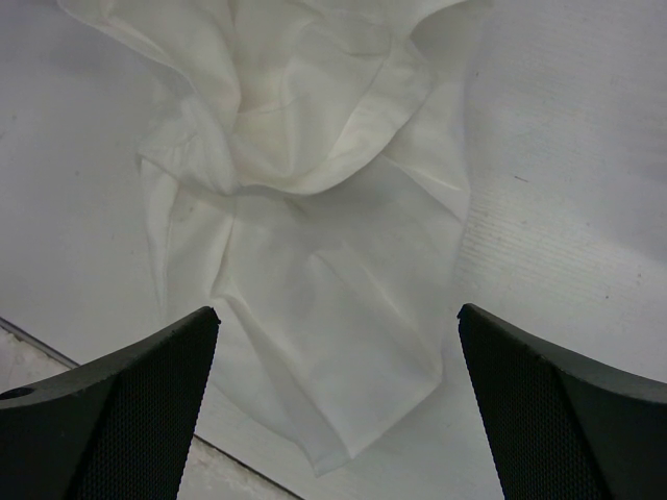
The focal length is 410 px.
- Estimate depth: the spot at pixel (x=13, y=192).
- 368 millimeters.
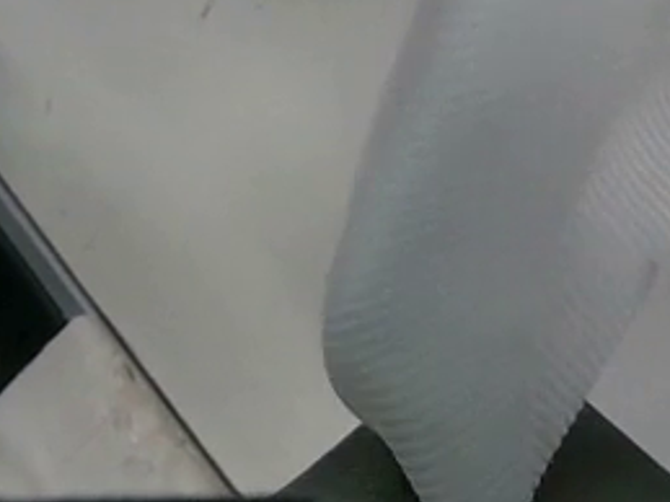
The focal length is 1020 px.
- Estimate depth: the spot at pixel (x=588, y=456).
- 89 millimeters.
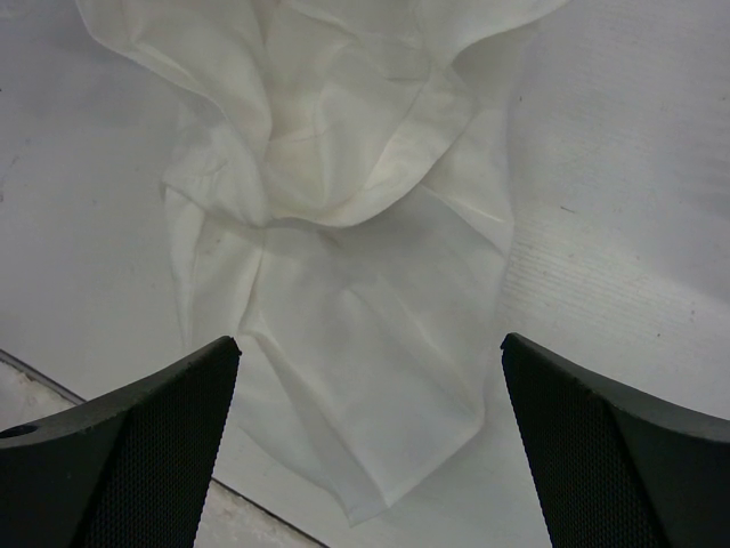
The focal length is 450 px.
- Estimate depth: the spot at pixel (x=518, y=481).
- 283 millimeters.
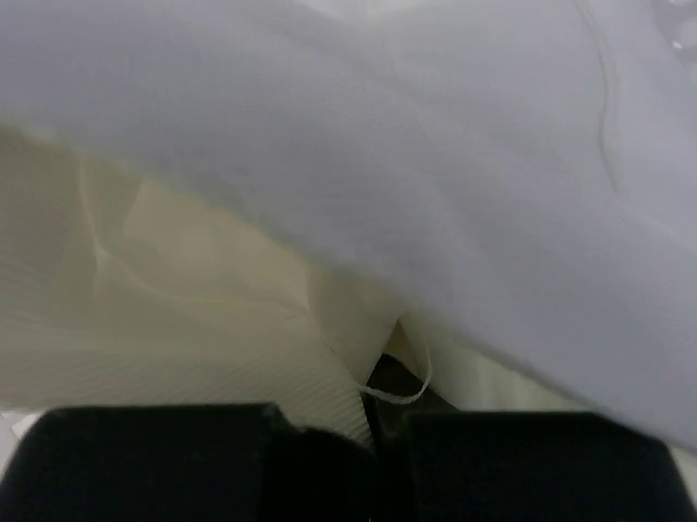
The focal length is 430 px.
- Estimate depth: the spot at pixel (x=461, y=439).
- 32 millimeters.
